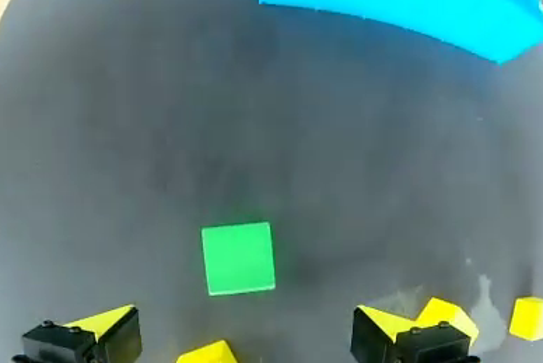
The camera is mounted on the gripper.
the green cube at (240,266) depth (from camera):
12.4 centimeters
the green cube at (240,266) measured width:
2.9 centimeters
